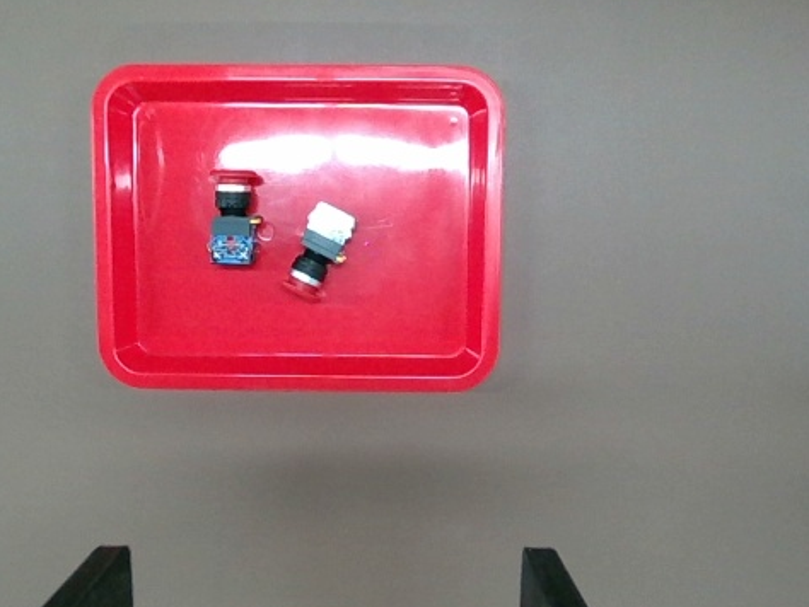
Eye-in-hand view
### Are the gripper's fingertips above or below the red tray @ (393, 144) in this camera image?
below

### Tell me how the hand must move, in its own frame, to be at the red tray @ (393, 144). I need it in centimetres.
right: 2.9 cm, up: 17.0 cm and forward: 41.2 cm

